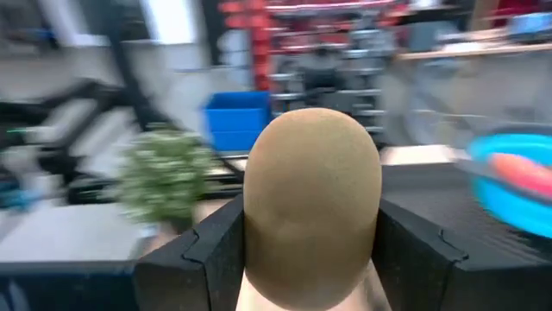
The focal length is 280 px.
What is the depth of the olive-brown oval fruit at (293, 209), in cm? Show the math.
True size ~ 4.2 cm
Edge pixels: (244, 209), (377, 209)
Apparent size = 377 - 244 = 133 px
Distance = focal length * true size / apparent size = 280 * 4.2 / 133 = 8.8 cm
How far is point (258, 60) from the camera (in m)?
2.44
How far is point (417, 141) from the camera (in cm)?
228.9
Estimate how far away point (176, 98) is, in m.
3.26
